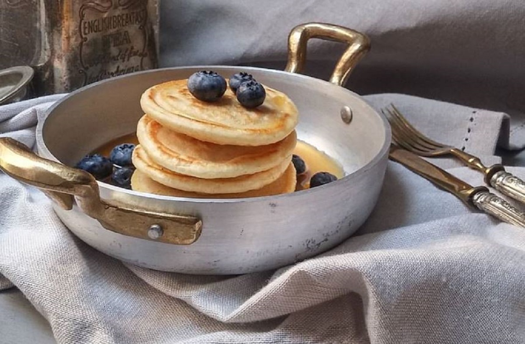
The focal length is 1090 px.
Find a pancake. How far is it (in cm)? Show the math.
Position in the image: (267, 189)
Opposite edges: (131, 186), (295, 186)
Size in pixels = 295 − 131 = 164 px
Physical size ≈ 7.6 cm
Depth = focal length × physical size ÷ size in pixels = 1090 × 7.6 ÷ 164 = 50.5 cm
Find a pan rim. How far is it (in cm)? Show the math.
Position in the image: (220, 201)
Opposite edges: (36, 135), (388, 146)
Size in pixels = √((388 − 36)² + (146 − 135)²) = 352 px
Physical size ≈ 15.6 cm
Depth = focal length × physical size ÷ size in pixels = 1090 × 15.6 ÷ 352 = 48.3 cm
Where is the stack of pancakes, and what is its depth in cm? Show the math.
Position in the image: (213, 144)
Opposite edges: (139, 141), (293, 147)
Size in pixels = √((293 − 139)² + (147 − 141)²) = 154 px
Physical size ≈ 6.9 cm
Depth = focal length × physical size ÷ size in pixels = 1090 × 6.9 ÷ 154 = 48.8 cm
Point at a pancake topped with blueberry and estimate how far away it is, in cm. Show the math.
Position in the image: (221, 110)
Opposite edges: (141, 99), (296, 119)
Size in pixels = √((296 − 141)² + (119 − 99)²) = 156 px
Physical size ≈ 7.1 cm
Depth = focal length × physical size ÷ size in pixels = 1090 × 7.1 ÷ 156 = 49.6 cm
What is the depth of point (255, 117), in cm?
49.2
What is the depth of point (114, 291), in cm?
47.2
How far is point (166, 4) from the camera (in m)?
0.700
